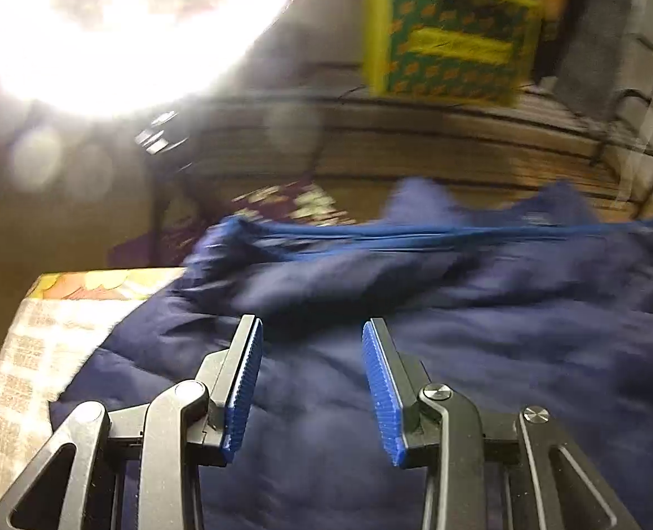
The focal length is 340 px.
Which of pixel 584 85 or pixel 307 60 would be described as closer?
pixel 584 85

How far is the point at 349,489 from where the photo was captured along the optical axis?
121 mm

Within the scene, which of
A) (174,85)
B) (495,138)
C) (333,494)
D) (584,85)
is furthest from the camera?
(495,138)

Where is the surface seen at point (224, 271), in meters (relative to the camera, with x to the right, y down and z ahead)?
(-0.061, 0.004, 0.199)

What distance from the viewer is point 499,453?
2.60 inches

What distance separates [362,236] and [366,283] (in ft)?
0.116

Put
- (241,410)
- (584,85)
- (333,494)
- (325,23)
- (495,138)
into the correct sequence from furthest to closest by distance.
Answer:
(495,138), (325,23), (584,85), (333,494), (241,410)

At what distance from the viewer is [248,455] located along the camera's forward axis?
0.135 metres

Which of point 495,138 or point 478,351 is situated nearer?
point 478,351

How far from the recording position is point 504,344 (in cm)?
17.2

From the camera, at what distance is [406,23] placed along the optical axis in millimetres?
487

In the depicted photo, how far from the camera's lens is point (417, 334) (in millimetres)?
182

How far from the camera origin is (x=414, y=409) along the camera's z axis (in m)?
0.076

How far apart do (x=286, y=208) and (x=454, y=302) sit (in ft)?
1.108

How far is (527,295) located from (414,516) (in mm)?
148

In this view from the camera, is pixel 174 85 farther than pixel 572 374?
Yes

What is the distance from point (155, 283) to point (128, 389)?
0.105 metres

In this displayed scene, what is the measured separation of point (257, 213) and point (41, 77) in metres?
0.335

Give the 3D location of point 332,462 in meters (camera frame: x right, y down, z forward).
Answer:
(0.003, 0.087, 0.132)

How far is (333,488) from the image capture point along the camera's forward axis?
0.122 metres

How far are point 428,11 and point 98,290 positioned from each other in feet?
2.119

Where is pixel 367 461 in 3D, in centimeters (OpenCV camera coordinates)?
(1.9, 8.6, 13.1)

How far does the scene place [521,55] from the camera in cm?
51.4
